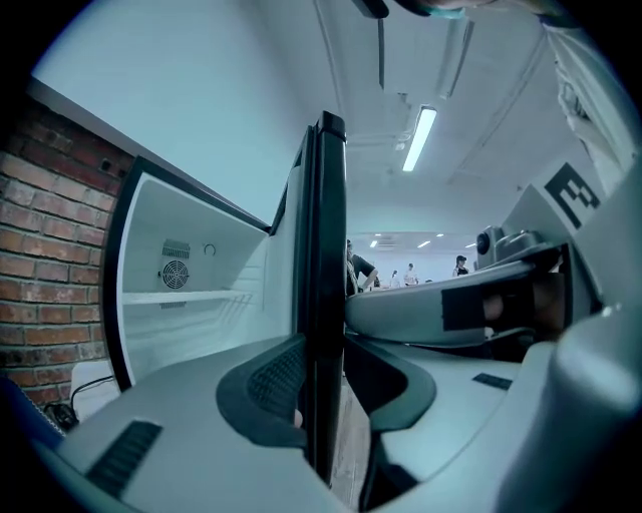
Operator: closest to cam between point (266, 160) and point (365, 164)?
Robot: Point (266, 160)
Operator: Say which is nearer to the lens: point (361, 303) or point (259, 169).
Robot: Point (361, 303)
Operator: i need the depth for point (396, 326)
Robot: 2.7 inches
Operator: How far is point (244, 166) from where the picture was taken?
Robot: 28.5 inches
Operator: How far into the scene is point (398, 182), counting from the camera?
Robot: 108.7 inches
